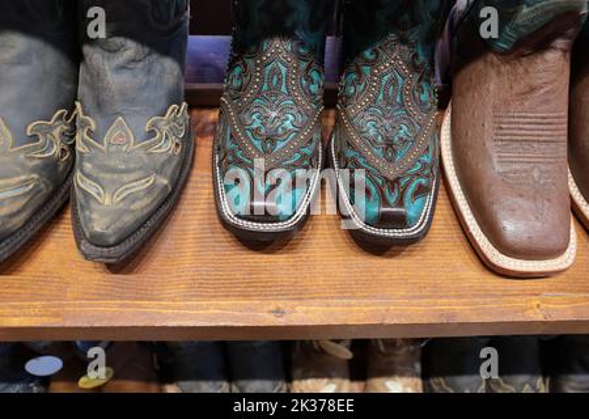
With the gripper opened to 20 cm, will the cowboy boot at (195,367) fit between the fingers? yes
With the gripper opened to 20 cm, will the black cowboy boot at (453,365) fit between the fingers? yes
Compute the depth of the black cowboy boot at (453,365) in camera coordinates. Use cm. Relative to the camera, the black cowboy boot at (453,365) sits at a depth of 135.8 cm.
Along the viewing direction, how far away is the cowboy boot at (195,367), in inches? From where the picture was taken, the cowboy boot at (195,367) is about 53.0 in away.
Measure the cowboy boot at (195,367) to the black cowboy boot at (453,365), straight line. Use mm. The 3D distance between the cowboy boot at (195,367) and the black cowboy boot at (453,365) comes to 425 mm.
